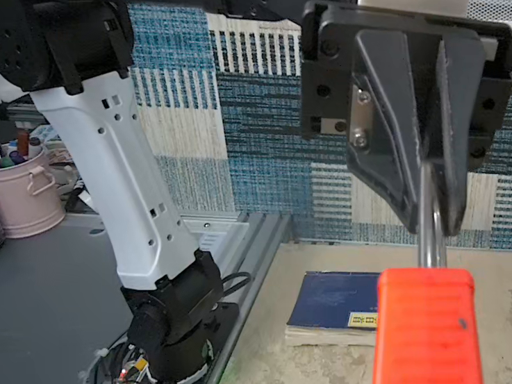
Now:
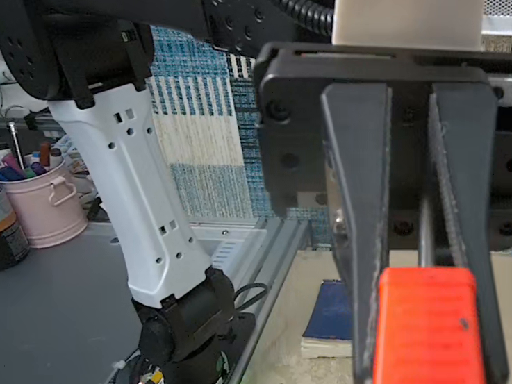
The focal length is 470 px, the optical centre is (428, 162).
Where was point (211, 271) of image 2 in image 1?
[200, 253]
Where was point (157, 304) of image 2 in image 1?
[151, 286]
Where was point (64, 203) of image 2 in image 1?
[43, 193]
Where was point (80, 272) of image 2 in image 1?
[61, 261]
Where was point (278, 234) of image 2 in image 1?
[260, 228]
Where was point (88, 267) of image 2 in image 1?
[70, 256]
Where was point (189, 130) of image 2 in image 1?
[172, 122]
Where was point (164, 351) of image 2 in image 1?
[159, 333]
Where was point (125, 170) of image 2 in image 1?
[114, 155]
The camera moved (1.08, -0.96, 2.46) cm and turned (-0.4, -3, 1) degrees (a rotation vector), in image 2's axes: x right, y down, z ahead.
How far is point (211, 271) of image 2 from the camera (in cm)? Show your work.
In image 1: (200, 253)
Lens distortion: small, but non-square pixels can throw off triangulation
Estimated depth ~ 49.6 cm
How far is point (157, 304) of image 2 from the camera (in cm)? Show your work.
In image 1: (151, 286)
Lens distortion: small, but non-square pixels can throw off triangulation
Estimated depth ~ 44.8 cm
